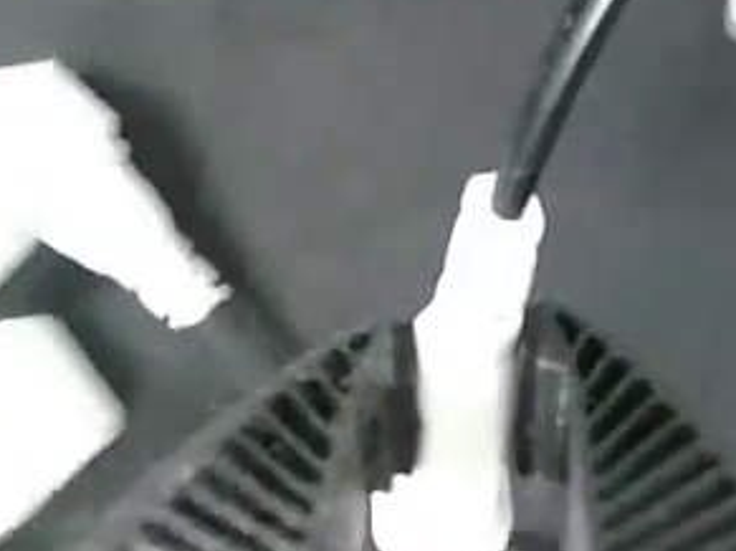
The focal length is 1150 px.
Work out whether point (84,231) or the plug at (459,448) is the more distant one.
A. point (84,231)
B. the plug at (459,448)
A
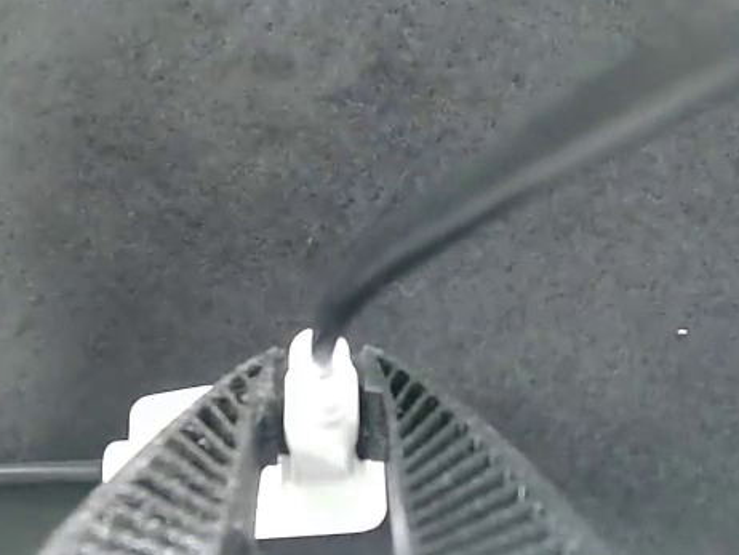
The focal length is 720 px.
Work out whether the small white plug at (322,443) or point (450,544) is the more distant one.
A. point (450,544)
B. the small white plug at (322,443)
B
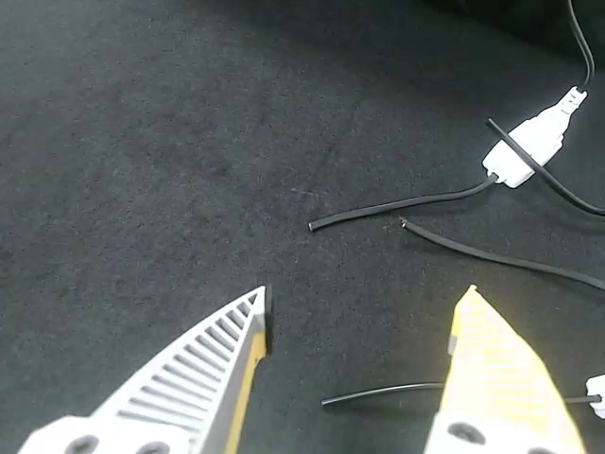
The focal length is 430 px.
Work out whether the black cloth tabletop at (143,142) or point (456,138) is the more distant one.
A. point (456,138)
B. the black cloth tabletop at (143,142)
A
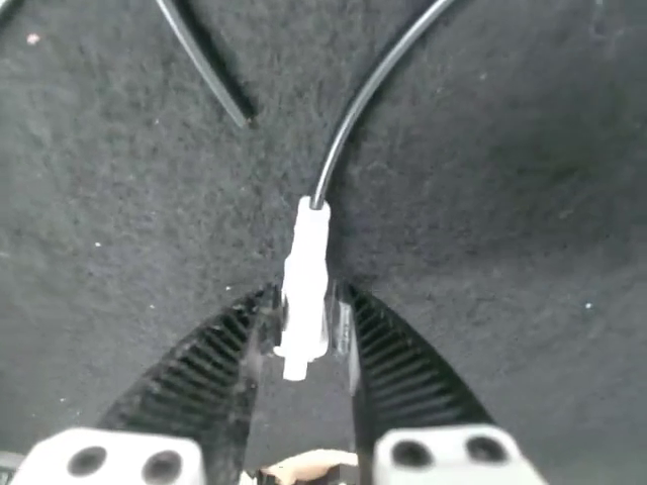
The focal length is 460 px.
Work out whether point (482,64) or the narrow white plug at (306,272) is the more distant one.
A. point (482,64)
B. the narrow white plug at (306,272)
B
